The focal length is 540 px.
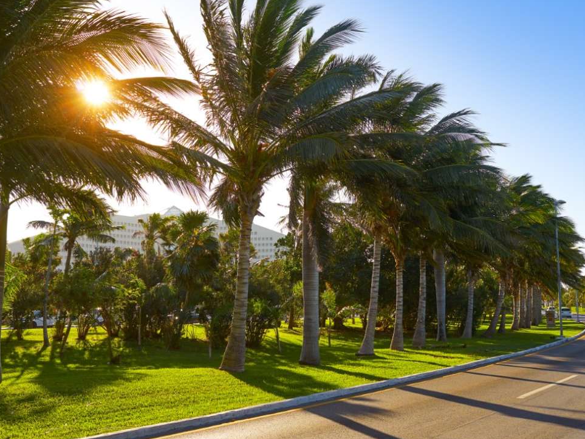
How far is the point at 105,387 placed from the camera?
13.1 meters

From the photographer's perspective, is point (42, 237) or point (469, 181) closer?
point (469, 181)

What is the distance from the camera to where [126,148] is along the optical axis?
1158 cm

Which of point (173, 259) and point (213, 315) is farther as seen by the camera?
point (173, 259)

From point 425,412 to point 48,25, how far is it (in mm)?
10696

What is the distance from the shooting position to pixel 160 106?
13.9m

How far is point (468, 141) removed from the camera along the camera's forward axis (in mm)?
23163

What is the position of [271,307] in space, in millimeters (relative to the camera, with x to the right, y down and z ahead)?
(-1056, 4597, 28896)

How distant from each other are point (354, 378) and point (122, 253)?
41.8 metres

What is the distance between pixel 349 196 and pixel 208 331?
1156 centimetres

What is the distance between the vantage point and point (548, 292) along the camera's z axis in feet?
221

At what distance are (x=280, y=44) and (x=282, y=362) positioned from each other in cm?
1233

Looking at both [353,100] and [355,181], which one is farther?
[355,181]

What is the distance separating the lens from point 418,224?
81.5 ft

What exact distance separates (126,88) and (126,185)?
91.3 inches

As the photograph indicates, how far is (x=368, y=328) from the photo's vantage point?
22.9 m

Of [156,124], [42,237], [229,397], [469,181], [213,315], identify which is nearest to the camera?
[229,397]

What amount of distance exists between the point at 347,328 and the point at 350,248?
36.7 feet

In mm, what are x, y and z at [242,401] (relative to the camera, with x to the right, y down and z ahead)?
(-1019, 3717, 11357)

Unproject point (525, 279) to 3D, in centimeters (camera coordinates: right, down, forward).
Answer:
(2314, 597, 5318)

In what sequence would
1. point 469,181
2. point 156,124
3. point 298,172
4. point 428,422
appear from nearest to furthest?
point 428,422
point 156,124
point 298,172
point 469,181

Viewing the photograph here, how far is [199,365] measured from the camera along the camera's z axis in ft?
74.7

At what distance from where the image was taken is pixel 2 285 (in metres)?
15.4
